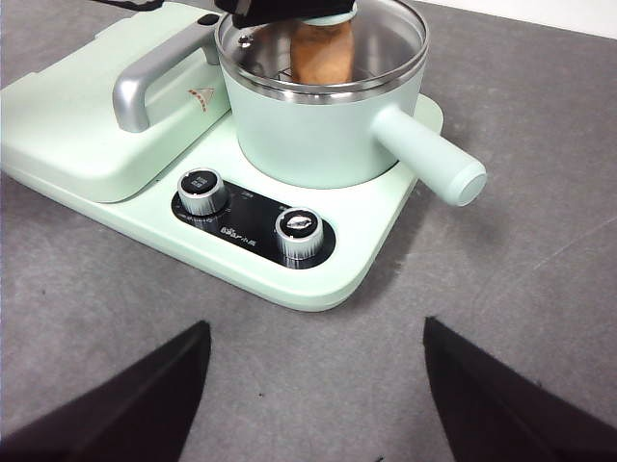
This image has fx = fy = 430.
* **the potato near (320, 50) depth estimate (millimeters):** 320
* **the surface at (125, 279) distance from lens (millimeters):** 363
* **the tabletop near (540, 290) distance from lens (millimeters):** 351
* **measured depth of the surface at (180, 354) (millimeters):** 99
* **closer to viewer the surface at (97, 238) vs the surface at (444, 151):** surface at (444, 151)
